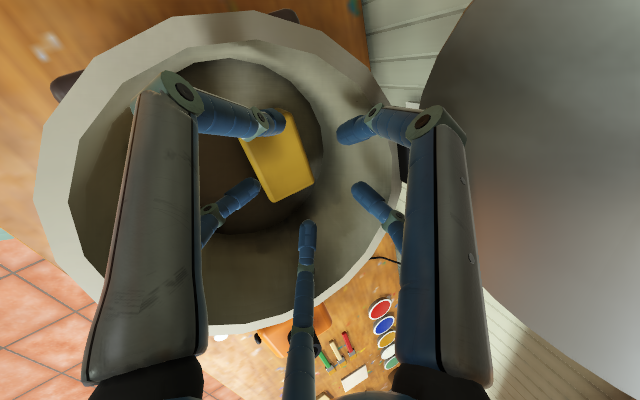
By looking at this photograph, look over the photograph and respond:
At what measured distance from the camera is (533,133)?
94mm

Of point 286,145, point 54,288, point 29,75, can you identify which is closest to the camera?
point 286,145

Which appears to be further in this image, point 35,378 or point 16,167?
point 35,378

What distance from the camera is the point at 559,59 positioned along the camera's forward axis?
78mm

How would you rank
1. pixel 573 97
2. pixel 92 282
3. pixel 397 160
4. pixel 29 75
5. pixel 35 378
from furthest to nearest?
pixel 35 378
pixel 29 75
pixel 397 160
pixel 92 282
pixel 573 97

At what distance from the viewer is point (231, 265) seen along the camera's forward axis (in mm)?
223

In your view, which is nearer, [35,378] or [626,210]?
[626,210]

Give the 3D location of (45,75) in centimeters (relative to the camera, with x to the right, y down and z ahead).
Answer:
(-30.4, -13.8, 25.9)

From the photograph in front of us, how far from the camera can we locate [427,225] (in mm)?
51

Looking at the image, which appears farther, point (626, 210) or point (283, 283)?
point (283, 283)

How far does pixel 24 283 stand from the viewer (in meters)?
1.066

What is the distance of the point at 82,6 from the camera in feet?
0.817

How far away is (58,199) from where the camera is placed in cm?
9.7

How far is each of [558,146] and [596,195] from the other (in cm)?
2.2

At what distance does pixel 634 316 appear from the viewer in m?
0.095

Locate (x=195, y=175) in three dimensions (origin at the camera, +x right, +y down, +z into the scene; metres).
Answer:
(-0.030, -0.006, 0.057)

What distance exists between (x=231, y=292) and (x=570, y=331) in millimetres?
216

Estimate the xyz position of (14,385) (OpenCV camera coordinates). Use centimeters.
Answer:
(-162.6, 98.7, 124.4)

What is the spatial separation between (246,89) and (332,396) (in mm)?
1125

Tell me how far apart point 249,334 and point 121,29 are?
0.608 m

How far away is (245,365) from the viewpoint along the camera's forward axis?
0.616m

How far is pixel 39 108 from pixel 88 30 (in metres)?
0.106

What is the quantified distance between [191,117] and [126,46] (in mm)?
51
